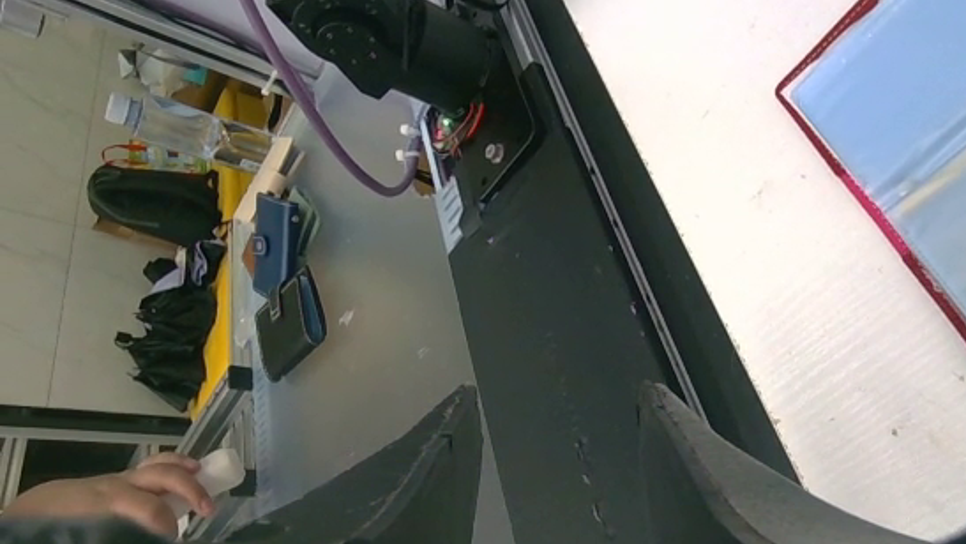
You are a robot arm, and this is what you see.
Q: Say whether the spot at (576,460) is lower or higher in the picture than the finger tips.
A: lower
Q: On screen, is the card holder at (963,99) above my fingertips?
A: yes
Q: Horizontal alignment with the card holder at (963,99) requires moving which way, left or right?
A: right
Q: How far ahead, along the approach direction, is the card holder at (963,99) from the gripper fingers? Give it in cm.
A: 12.8 cm
